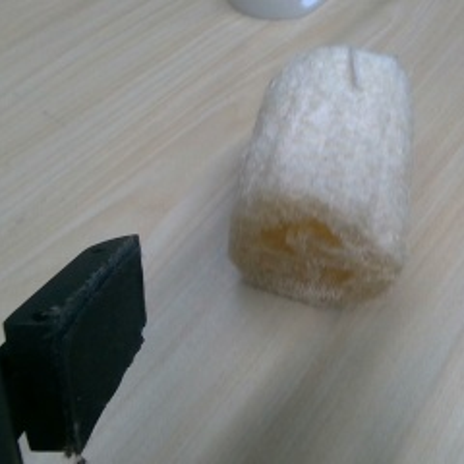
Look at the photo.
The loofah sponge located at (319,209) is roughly 5.5 centimeters across.
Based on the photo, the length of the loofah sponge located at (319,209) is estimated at 10.0 centimeters.
